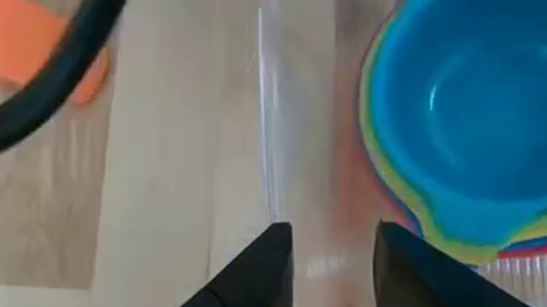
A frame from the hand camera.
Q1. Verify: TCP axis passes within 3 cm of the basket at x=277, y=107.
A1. Yep.

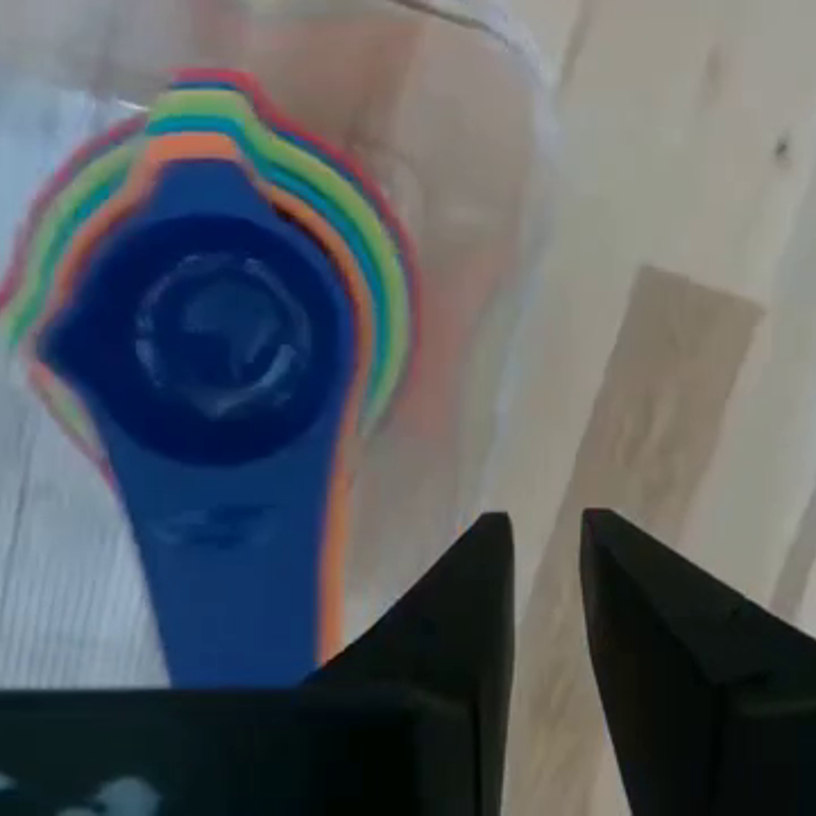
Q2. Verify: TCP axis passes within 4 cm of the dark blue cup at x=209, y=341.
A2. Nope.

